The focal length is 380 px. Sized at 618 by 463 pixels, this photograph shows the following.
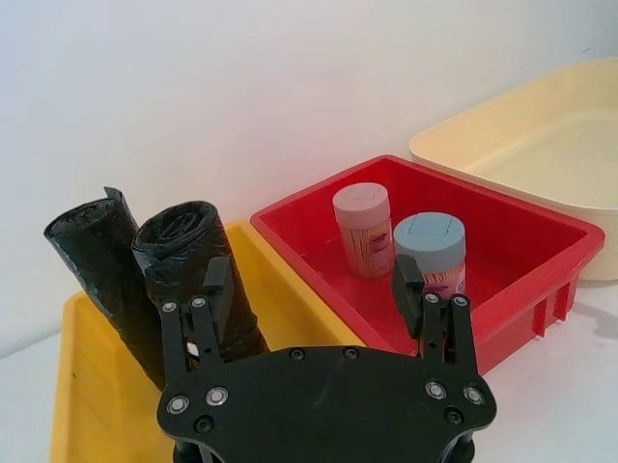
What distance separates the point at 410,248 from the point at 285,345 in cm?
13.6

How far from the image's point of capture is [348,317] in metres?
0.240

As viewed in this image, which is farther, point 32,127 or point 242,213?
point 242,213

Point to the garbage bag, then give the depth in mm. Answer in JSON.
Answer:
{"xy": [188, 259], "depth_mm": 182}

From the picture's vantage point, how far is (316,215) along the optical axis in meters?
0.417

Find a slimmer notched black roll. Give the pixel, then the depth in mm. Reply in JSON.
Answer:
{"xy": [91, 256], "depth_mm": 228}

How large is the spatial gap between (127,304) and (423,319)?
19.4 centimetres

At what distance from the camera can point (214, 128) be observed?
0.412 metres

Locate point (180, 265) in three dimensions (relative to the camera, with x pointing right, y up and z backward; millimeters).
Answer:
(-61, -14, -181)

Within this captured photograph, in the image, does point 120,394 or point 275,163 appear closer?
point 120,394

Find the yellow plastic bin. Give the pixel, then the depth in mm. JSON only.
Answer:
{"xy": [77, 406], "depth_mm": 241}

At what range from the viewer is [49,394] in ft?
1.133

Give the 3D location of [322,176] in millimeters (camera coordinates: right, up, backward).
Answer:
(16, 77, -493)

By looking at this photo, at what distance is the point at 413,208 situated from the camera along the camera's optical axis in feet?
1.353

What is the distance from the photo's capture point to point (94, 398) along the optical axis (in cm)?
26.9

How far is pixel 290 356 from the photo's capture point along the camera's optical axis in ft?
0.372

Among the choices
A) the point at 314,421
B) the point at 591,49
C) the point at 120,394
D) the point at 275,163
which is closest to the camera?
the point at 314,421

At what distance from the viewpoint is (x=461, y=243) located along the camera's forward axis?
25.8cm

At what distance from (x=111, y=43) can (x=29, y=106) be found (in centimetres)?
9.2

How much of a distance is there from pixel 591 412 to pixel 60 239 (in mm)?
330
